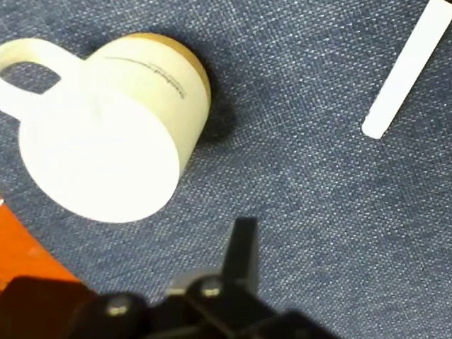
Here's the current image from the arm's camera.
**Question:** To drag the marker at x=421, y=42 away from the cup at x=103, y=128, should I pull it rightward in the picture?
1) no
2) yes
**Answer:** 2

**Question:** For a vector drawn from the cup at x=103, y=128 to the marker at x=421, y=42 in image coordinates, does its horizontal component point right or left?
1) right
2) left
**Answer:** 1

